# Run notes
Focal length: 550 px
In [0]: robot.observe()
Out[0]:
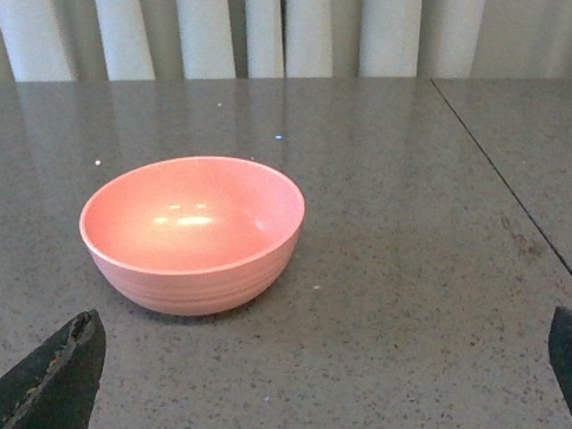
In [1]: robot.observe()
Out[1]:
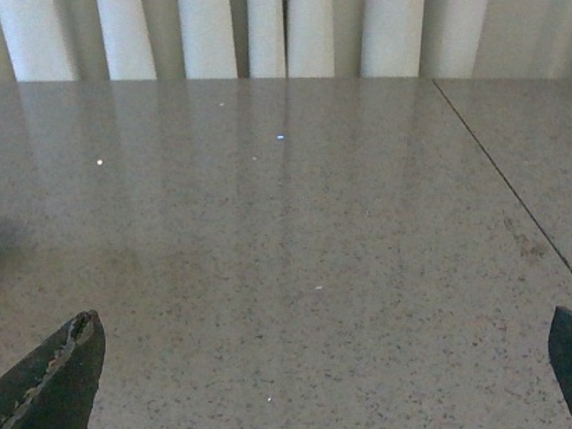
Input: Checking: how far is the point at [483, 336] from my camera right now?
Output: around 32.0 cm
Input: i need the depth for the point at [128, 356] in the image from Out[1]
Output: around 30.3 cm
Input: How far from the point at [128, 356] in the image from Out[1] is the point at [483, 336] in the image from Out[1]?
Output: around 20.0 cm
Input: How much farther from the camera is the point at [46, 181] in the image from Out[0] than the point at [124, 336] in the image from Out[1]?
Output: 15.9 cm
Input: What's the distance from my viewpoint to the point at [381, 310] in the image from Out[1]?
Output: around 33.8 cm
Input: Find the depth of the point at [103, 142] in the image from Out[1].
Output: around 54.5 cm
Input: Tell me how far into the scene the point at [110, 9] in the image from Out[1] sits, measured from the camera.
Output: around 65.7 cm
